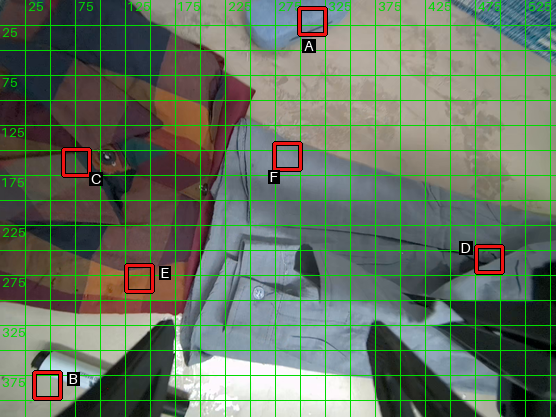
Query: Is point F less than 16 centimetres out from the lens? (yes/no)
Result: No
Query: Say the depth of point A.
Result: 30.6 centimetres
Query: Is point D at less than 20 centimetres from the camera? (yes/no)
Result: No
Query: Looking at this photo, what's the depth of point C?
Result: 19.0 centimetres
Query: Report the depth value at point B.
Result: 21.5 centimetres
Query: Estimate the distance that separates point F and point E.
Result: 20.3 centimetres
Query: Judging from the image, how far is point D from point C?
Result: 50.2 centimetres
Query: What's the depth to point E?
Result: 21.0 centimetres
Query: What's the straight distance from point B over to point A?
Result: 47.7 centimetres
